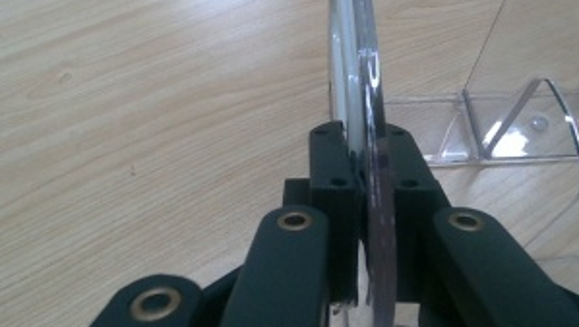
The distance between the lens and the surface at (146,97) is 26.3 cm.
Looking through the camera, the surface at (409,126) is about 23.5 cm away.
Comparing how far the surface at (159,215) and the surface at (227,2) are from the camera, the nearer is the surface at (159,215).
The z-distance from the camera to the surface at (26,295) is 20.7 cm.
